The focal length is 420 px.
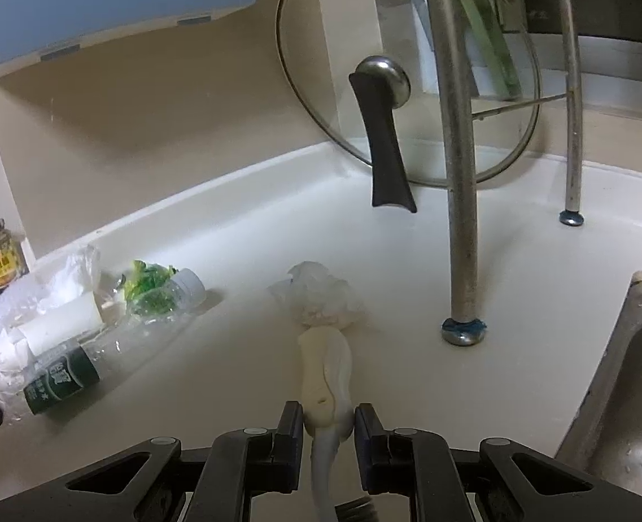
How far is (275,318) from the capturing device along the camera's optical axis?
0.32 m

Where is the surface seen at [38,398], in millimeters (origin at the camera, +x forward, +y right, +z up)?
(238, -200, -90)

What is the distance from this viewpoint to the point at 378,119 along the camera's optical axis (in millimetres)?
435

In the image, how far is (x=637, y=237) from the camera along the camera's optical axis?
1.130ft

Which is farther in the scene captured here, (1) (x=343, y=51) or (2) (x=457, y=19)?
(1) (x=343, y=51)

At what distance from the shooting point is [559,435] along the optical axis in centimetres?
17.9

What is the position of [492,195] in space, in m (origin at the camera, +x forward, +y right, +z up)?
(0.486, 0.208, 0.084)

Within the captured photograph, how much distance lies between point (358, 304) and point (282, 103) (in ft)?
1.19

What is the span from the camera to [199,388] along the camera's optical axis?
25.7 cm

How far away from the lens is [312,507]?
0.16m

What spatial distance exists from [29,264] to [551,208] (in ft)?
1.96

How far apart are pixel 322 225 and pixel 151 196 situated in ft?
0.67

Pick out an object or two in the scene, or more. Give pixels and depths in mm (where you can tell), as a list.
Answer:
- metal rack legs (459, 204): 223 mm
- glass pot lid (436, 159)
- crumpled clear plastic wad (318, 297)
- bottle (64, 379): 251 mm
- brush (327, 373): 128 mm

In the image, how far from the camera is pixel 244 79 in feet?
1.69

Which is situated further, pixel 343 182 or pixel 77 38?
pixel 343 182

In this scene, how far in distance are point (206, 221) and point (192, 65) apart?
0.20 meters

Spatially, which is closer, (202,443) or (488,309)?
(202,443)

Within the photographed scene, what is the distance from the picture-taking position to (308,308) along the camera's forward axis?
278 millimetres
